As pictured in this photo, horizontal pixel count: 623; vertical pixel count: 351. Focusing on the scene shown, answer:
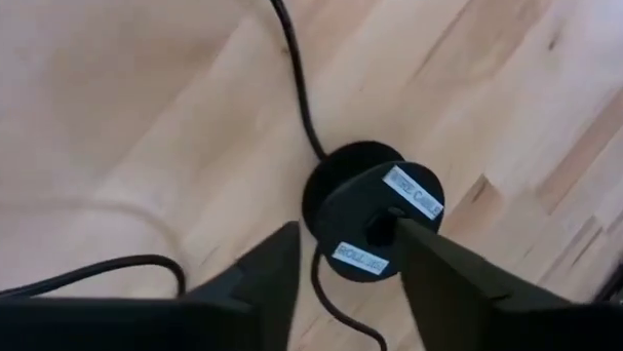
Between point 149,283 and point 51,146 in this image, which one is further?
point 149,283

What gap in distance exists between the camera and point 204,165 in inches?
6.44

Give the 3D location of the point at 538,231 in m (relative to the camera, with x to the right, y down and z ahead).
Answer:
(0.183, 0.045, 0.263)

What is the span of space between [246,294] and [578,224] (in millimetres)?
325

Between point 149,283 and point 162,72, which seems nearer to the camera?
point 162,72

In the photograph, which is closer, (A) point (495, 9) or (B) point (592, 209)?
(A) point (495, 9)

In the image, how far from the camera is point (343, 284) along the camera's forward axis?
212 millimetres

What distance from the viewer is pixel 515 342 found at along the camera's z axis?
0.163 feet

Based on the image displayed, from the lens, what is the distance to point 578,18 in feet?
0.714

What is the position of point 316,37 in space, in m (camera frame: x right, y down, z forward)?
(0.003, -0.069, 0.165)

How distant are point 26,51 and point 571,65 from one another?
30.9 centimetres

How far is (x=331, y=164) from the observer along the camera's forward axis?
18.0cm

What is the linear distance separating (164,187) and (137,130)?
0.095 feet

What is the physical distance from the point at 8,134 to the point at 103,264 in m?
0.067

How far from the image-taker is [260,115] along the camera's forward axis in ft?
0.545

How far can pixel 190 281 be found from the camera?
17.7 centimetres

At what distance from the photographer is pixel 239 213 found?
0.176m

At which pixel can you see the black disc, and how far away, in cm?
[368, 224], 16.6 cm
